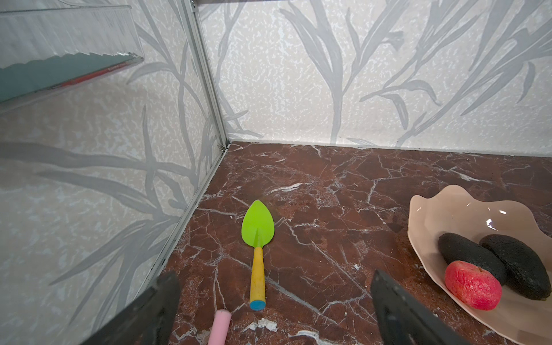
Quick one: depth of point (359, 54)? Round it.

0.50 m.

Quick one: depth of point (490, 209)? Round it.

0.37 m.

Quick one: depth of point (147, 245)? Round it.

0.42 m.

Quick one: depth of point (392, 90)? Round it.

0.53 m.

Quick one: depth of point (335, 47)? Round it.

0.49 m.

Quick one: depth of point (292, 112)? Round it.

0.62 m.

